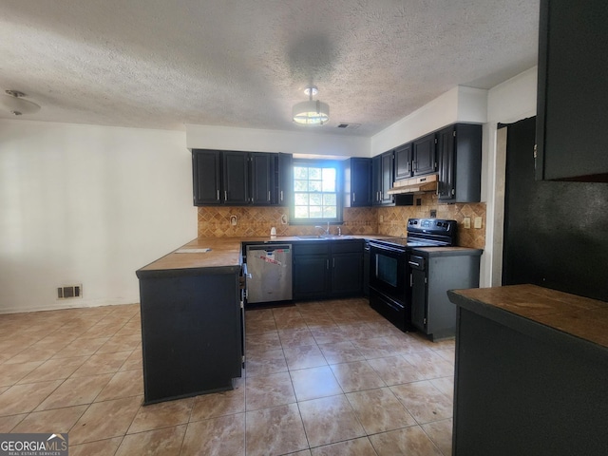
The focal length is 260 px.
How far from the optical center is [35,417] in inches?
63.3

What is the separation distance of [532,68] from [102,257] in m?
5.33

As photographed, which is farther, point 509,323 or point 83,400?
point 83,400

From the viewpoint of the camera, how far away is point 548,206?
167 cm

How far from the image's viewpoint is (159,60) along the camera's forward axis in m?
2.02

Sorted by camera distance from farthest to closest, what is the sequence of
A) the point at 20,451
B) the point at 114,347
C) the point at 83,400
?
the point at 114,347, the point at 83,400, the point at 20,451

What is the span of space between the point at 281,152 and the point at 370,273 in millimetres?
2164

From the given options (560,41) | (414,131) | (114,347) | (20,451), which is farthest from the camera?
(414,131)

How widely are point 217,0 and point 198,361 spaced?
7.41 feet

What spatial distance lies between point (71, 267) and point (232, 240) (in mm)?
2308

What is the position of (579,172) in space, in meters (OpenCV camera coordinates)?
(0.75, -0.15, 0.70)

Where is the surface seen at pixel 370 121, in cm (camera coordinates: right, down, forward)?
(89, -142, 339)

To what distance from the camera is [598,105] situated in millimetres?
659

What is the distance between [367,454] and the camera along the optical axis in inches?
52.7

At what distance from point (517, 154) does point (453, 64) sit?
2.92 ft

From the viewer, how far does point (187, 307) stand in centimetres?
174

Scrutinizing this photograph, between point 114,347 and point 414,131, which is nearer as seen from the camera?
point 114,347

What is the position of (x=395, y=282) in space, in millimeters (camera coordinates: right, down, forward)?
(1037, 618, 2889)

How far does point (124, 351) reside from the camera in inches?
95.1

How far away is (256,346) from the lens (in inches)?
97.2

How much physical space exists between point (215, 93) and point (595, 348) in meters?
3.04

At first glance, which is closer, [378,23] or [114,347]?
[378,23]

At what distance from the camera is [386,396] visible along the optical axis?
1770mm
